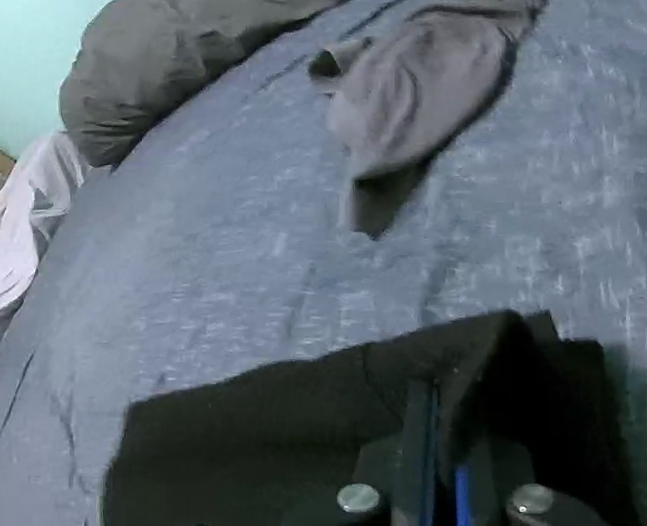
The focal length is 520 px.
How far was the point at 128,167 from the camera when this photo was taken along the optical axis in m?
0.929

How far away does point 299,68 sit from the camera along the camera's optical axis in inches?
22.32

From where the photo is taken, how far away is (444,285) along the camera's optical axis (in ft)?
0.828

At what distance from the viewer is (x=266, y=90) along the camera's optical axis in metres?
0.601

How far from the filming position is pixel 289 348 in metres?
0.311

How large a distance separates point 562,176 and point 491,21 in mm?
168

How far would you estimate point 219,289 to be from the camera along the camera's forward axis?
41.1cm

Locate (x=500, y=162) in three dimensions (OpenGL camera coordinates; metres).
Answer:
(0.099, 0.057, -0.274)

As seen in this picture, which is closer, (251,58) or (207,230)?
(207,230)

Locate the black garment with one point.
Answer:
(277,413)

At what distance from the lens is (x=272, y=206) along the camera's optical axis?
427 millimetres

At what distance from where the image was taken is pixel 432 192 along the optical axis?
29.9cm

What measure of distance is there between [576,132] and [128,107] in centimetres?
82.8

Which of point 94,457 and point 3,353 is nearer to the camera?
point 94,457

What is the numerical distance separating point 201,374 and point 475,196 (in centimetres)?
22.7

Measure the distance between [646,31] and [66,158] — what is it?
4.510 feet

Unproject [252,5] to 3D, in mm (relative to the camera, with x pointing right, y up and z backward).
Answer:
(-116, 360, -664)
